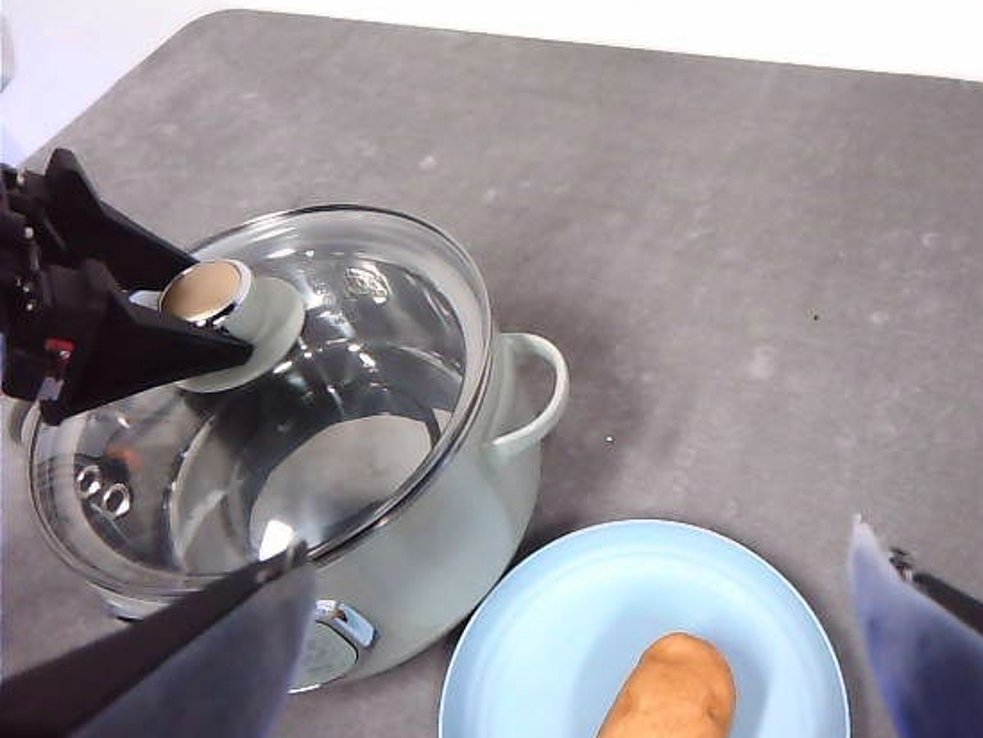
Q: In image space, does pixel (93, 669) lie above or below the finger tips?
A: Below
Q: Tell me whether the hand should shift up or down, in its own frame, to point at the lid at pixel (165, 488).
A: Down
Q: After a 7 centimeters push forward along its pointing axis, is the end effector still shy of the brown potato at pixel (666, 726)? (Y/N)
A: Y
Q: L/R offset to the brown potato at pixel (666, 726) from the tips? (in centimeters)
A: Right: 3.6 centimeters
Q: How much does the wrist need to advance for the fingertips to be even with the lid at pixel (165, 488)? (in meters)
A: 0.300 meters
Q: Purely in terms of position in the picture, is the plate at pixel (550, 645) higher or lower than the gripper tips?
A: Lower
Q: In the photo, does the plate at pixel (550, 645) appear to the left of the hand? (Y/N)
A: Y
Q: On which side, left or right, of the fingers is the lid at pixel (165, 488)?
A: Left
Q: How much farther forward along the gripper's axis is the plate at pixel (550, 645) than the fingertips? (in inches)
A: 9.7 inches
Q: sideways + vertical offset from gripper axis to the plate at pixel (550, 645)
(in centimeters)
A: Left: 1.9 centimeters / down: 20.7 centimeters
